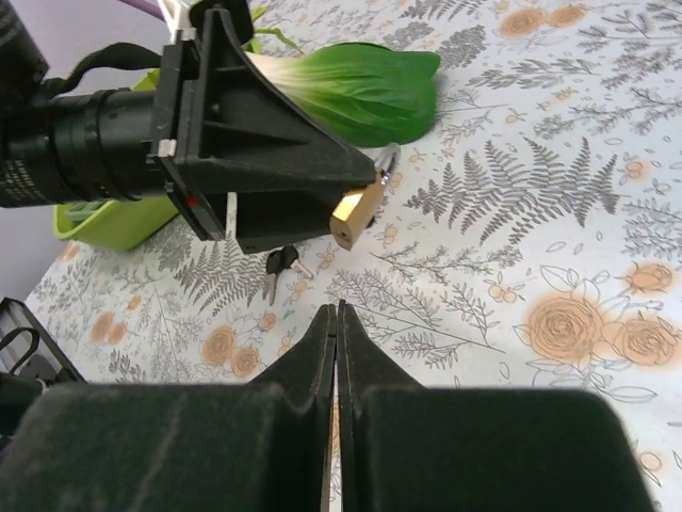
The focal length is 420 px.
> So how far away from us is the surface at column 384, row 355 in this picture (millimeters)? A rough figure will do.
99
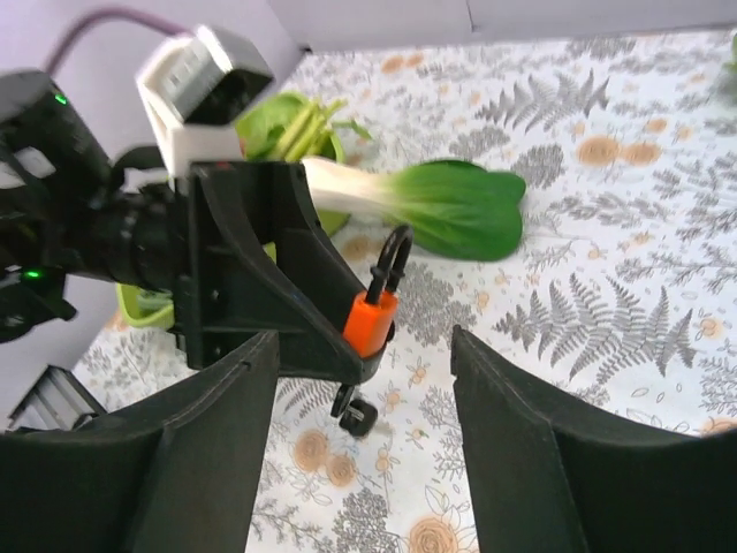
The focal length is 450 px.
> So how far away from us is the bok choy @ column 432, row 205 in this picture (millimeters)? A rough figure will do.
448
